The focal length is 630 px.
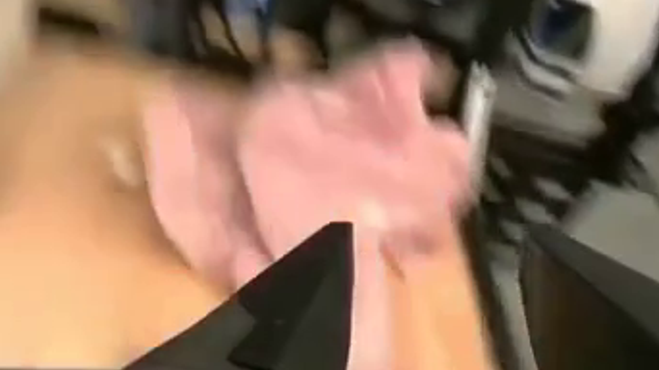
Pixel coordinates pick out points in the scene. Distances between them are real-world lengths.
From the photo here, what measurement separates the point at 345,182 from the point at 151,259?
0.18m

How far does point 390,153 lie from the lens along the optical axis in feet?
1.95

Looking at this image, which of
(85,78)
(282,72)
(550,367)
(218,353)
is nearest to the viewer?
(218,353)

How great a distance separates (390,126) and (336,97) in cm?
5.8

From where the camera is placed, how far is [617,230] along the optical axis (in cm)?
235.1

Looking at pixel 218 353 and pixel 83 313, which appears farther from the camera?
pixel 83 313

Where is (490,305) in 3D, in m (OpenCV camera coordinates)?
(0.157, 0.116, 0.606)

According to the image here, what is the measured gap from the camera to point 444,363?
20.90 inches

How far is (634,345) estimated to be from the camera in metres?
0.07

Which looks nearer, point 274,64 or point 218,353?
point 218,353

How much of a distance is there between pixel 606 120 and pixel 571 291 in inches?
32.74

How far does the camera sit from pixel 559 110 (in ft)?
10.14

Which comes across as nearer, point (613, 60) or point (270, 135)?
point (270, 135)

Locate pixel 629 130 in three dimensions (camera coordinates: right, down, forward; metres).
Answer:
(0.396, -0.072, 0.798)

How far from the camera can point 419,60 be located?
2.006ft

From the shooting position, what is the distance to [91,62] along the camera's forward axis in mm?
728

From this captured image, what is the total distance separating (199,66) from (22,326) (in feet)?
1.40

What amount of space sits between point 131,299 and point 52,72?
324 millimetres

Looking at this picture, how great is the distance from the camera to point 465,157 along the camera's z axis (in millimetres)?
635

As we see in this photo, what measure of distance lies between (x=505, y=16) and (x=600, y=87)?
296.6 centimetres

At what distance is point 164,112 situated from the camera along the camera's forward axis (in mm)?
572

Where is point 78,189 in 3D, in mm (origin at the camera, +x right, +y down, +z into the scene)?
(-219, 3, 560)

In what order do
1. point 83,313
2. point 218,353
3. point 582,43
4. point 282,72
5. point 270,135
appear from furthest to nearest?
point 582,43, point 282,72, point 270,135, point 83,313, point 218,353
